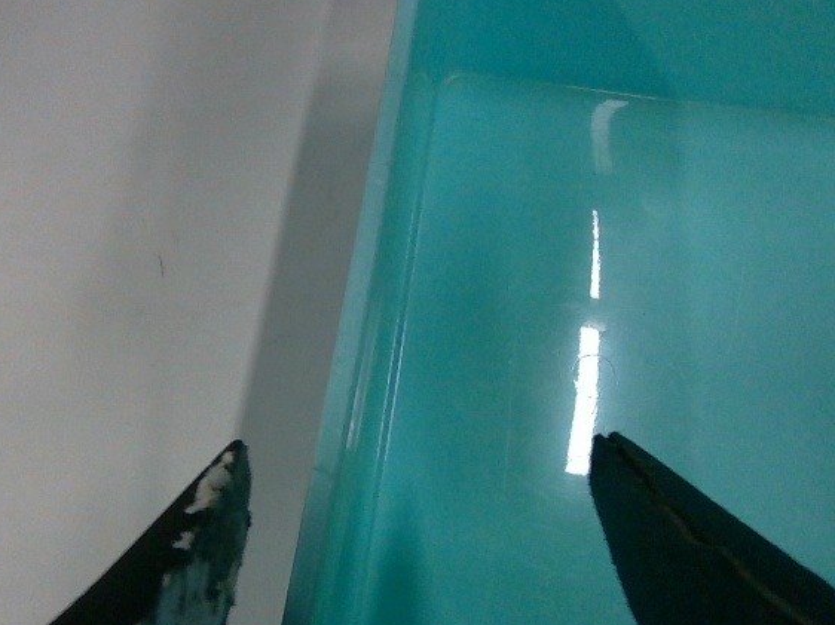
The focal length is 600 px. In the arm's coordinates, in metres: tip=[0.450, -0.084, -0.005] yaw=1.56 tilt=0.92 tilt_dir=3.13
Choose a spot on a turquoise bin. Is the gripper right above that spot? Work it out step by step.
Turquoise bin: pixel (595, 244)
Where the gripper would land: (404, 505)
Gap right in the image ≈ 0.069 m
Gap up in the image ≈ 0.086 m
Image right, in the arm's axes = (cos(yaw), sin(yaw)) = (cos(1.56), sin(1.56)) = (0.011, 1.000)
Image up, in the arm's axes = (-sin(yaw), cos(yaw)) = (-1.000, 0.011)
Move = gap right · image right + gap up · image up = 0.069 · (0.011, 1.000) + 0.086 · (-1.000, 0.011) = (-0.085, 0.070) m
New position = tip + move = (0.450, -0.084) + (-0.085, 0.070) = (0.365, -0.014) m
Length of the move = √((-0.085)² + 0.070²) = 0.110 m
Lined up (within 0.02 m)? 0.110 ≥ 0.02, so no
